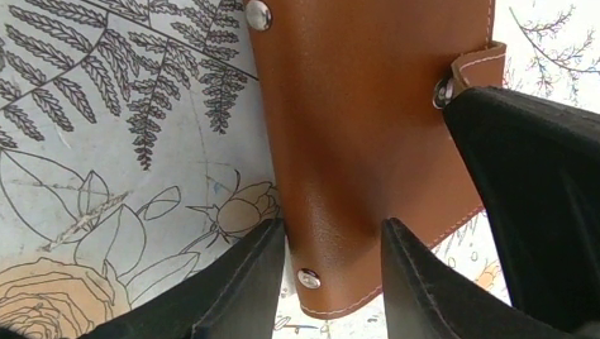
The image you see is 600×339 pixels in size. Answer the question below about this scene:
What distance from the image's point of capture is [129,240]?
0.127 m

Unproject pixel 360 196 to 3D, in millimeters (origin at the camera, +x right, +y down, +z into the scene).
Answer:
(16, 7, 143)

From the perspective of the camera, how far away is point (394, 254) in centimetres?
11.6

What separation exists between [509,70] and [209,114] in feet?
0.388

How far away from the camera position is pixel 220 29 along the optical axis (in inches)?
4.77

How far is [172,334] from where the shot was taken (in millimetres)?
72

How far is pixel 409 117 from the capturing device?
0.473 feet

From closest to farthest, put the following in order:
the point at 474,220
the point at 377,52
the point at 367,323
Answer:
the point at 377,52, the point at 367,323, the point at 474,220

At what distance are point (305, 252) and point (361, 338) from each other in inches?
2.64

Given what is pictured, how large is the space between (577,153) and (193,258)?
0.306 ft

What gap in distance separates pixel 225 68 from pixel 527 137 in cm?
7.0

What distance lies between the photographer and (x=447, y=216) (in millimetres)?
174

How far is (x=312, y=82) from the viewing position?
12.1cm

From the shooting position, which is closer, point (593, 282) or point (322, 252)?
point (593, 282)

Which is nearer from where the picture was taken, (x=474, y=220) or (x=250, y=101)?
(x=250, y=101)

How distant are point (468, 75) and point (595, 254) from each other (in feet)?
0.205

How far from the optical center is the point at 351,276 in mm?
154

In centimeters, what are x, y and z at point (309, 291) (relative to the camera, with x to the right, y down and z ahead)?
(0.3, 3.4, 15.3)

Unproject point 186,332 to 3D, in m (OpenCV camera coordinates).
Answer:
(-0.015, 0.022, 0.074)

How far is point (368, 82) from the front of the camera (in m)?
0.130

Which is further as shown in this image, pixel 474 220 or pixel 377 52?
pixel 474 220

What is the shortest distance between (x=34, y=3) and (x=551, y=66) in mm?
183

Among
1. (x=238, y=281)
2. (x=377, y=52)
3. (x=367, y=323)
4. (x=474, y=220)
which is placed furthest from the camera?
(x=474, y=220)
